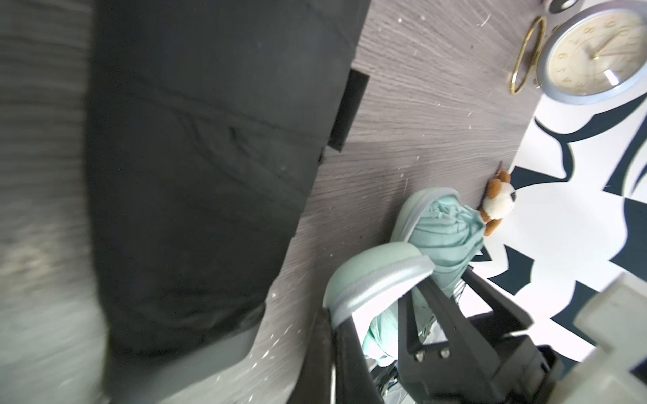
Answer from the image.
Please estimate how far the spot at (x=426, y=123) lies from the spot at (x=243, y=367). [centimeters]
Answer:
approx. 20 cm
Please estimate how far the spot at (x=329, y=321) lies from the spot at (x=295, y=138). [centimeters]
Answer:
approx. 6 cm
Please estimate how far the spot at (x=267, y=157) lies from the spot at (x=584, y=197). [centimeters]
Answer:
approx. 61 cm
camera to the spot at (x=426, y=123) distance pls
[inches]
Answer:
approx. 7 in
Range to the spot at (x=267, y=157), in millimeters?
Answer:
approx. 64 mm
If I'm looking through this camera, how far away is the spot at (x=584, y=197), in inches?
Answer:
approx. 17 in
